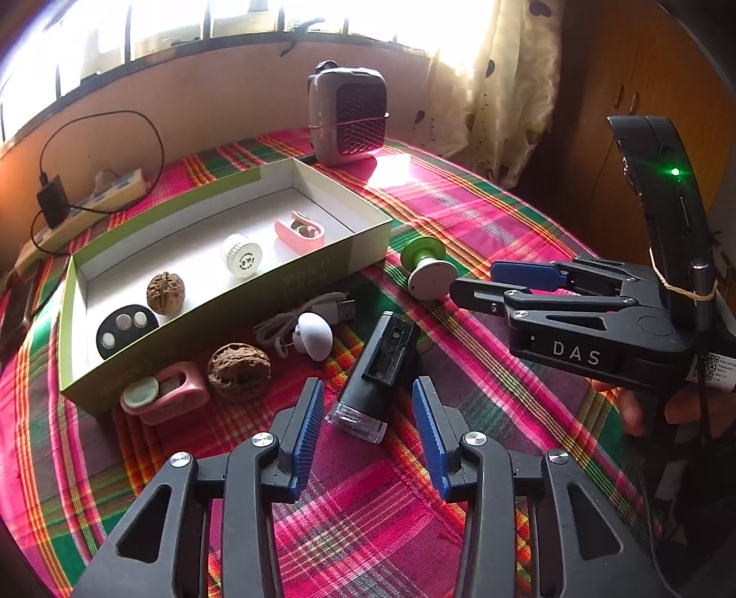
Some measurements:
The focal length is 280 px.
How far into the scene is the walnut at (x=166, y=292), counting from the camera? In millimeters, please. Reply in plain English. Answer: Relative to the camera, the walnut at (x=166, y=292) sits at a depth of 144 millimeters.
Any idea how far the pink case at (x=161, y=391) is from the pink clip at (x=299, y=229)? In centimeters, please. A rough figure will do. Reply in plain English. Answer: The 3D distance between the pink case at (x=161, y=391) and the pink clip at (x=299, y=229) comes to 15 centimeters.
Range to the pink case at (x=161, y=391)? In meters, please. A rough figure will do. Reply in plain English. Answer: The estimated depth of the pink case at (x=161, y=391) from the camera is 0.11 meters.
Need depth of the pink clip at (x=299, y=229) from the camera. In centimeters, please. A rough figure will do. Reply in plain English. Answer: The distance from the camera to the pink clip at (x=299, y=229) is 21 centimeters.
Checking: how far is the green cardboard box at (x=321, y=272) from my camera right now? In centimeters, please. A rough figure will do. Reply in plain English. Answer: Relative to the camera, the green cardboard box at (x=321, y=272) sits at a depth of 17 centimeters.
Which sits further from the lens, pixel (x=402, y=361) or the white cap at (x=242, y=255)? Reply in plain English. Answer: Depth comparison of the white cap at (x=242, y=255) and pixel (x=402, y=361): the farther is the white cap at (x=242, y=255).
